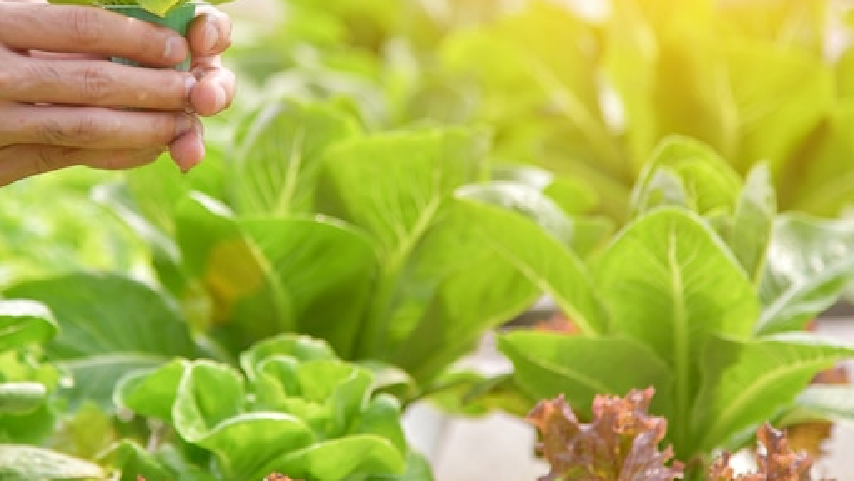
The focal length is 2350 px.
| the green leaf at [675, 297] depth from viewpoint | 113.9 centimetres |
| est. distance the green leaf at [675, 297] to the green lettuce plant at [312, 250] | 20.4 centimetres |
